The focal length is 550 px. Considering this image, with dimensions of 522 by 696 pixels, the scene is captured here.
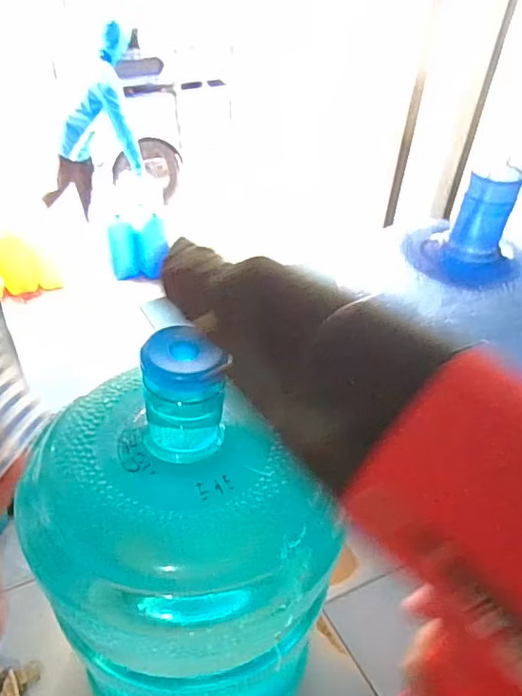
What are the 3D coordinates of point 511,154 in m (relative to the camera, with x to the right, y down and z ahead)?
(0.558, -0.418, 1.364)

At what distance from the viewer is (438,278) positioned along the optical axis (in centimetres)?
60.0

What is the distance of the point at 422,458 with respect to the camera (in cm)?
14.3

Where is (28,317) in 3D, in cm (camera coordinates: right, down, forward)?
(-32.9, -3.8, 77.4)

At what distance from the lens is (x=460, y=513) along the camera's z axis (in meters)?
0.14

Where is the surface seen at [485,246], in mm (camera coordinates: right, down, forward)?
(234, -99, 618)

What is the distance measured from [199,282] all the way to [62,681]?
2.115 feet

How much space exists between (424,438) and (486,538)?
0.03 meters

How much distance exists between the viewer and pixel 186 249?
20.0cm

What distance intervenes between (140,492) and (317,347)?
23.7cm

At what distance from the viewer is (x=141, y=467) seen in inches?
14.49

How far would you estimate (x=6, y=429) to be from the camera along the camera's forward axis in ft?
1.06

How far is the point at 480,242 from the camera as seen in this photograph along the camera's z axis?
2.007 ft

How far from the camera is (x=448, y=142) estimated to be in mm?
966

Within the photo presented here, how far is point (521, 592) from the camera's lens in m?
0.13

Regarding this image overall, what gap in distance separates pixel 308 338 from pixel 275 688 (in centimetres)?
53.9

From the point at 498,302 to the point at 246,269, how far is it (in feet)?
1.56
